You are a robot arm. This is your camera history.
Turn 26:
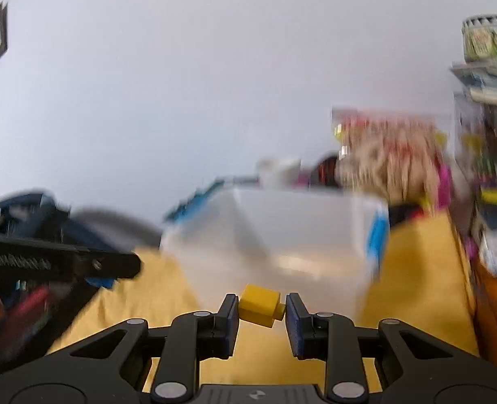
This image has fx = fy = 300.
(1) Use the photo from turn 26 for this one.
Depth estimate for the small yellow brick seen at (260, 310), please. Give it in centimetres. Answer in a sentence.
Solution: The z-distance from the camera to the small yellow brick seen at (260, 310) is 12.9 cm.
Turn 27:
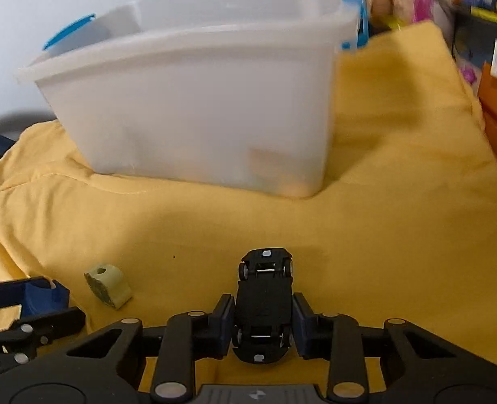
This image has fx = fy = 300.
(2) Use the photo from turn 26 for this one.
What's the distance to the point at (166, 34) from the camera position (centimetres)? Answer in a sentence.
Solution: From the lens, the point at (166, 34) is about 70.9 cm away.
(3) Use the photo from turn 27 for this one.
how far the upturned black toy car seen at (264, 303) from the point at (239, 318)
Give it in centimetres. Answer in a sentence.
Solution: A straight line from the upturned black toy car seen at (264, 303) to the point at (239, 318) would be 1.4 cm long.
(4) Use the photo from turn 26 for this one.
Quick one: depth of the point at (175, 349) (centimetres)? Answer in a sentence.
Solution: The distance between the lens and the point at (175, 349) is 7.2 cm.
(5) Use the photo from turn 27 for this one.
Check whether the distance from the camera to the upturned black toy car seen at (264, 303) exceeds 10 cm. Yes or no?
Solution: Yes.
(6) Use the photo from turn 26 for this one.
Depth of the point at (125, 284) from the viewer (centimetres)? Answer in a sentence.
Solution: The distance between the lens and the point at (125, 284) is 51.2 cm.
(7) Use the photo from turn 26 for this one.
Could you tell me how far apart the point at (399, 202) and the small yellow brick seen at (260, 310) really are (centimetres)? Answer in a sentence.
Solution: distance from the point at (399, 202) to the small yellow brick seen at (260, 310) is roughly 47.4 cm
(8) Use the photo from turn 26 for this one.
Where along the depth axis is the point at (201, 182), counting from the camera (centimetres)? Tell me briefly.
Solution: The scene depth at the point at (201, 182) is 86.9 cm.
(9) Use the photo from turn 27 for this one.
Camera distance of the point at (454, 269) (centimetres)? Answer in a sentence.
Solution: Relative to the camera, the point at (454, 269) sits at a depth of 16.0 cm.
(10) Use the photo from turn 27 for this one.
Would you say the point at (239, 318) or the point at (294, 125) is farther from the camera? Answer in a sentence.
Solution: Looking at the point at (239, 318) and the point at (294, 125), the one further back is the point at (294, 125).
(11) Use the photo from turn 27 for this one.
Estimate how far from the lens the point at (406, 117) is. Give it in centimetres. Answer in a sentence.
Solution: By my estimate, the point at (406, 117) is 26.3 cm from the camera.
